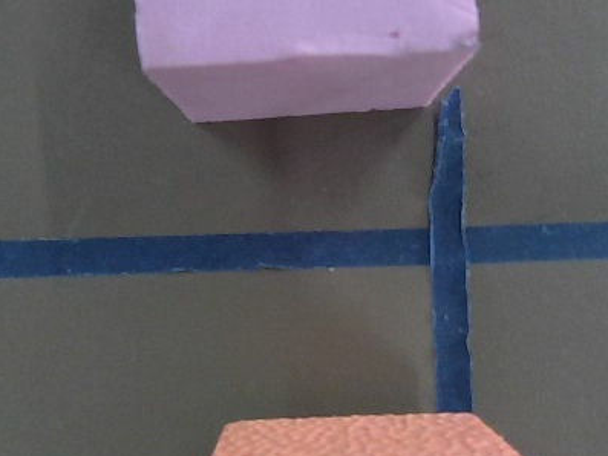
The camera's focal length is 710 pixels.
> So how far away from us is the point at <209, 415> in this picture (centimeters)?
roughly 18.8 cm
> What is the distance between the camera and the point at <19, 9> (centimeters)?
roughly 19.0 cm
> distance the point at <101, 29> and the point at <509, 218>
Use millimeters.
roughly 119 mm
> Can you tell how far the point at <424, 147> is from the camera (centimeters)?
roughly 19.0 cm
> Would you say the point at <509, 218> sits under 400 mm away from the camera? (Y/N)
Y
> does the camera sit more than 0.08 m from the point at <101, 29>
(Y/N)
Y
